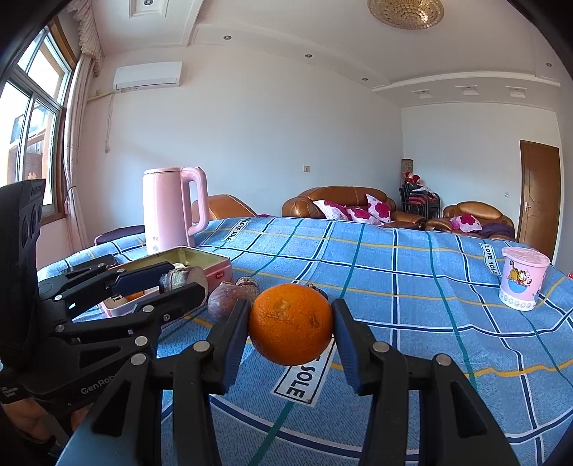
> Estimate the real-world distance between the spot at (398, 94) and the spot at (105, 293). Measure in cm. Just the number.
468.6
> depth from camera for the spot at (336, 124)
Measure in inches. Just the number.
115.9
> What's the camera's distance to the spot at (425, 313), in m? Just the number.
0.233
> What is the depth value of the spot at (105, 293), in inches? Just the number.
4.9
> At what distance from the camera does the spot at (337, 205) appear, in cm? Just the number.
251.1
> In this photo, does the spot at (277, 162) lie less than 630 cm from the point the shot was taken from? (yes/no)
yes
